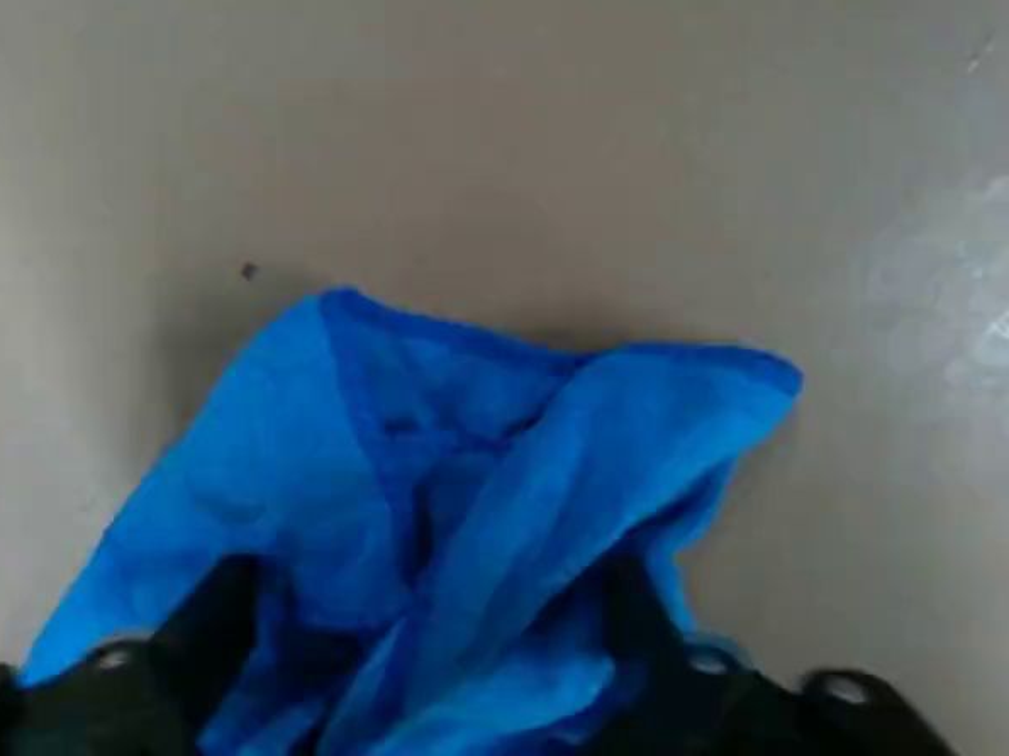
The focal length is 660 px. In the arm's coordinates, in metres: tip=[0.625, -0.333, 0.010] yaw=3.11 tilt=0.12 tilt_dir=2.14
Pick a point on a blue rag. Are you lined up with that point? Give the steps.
Blue rag: pixel (426, 475)
Going straight down, the gripper lands at: (434, 571)
Error right in the picture ≈ -0.001 m
Error up in the picture ≈ 0.030 m
Picture right, in the arm's axes = (cos(yaw), sin(yaw)) = (cos(3.11), sin(3.11)) = (-1.000, 0.032)
Picture up, in the arm's axes = (-sin(yaw), cos(yaw)) = (-0.032, -1.000)
Move = error right × picture right + error up × picture up = -0.001 × (-1.000, 0.032) + 0.030 × (-0.032, -1.000) = (0.000, -0.030) m
Target = tip + move = (0.625, -0.333) + (0.000, -0.030) = (0.625, -0.363) m
Distance to move = √(0.000² + (-0.030)²) = 0.030 m
Lined up (within 0.02 m)? 0.030 ≥ 0.02, so no
